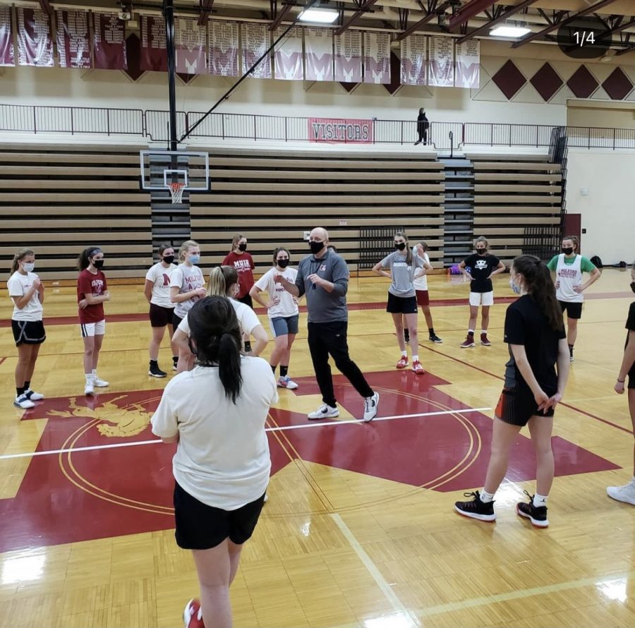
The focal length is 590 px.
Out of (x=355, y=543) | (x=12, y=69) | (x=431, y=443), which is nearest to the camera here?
(x=355, y=543)

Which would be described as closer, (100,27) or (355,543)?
(355,543)

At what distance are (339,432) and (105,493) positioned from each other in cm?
226

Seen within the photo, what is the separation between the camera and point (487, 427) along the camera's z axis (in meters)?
5.91

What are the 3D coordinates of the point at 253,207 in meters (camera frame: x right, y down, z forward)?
(-2.34, -3.89, 21.45)

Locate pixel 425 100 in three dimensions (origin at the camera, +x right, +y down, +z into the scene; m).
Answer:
(4.26, -8.44, 23.17)

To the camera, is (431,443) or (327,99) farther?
(327,99)

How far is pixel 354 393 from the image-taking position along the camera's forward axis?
23.4 ft

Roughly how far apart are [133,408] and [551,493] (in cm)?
441

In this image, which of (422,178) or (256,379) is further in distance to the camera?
(422,178)

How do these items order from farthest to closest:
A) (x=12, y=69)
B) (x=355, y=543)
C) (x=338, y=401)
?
(x=12, y=69), (x=338, y=401), (x=355, y=543)

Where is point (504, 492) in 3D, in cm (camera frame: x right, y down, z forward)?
(141, 135, 443)

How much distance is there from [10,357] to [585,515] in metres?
8.44

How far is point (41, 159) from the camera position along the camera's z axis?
62.4ft

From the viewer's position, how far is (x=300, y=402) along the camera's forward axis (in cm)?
678

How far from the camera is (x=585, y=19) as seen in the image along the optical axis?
22516 millimetres

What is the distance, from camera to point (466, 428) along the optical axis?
232 inches

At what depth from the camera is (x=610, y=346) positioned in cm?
965

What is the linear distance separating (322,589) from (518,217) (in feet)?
77.1

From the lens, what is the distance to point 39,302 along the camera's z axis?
6.55 m

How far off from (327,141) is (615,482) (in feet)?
63.5

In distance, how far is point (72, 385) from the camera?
7.60 metres

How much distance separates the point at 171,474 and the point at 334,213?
60.1 feet
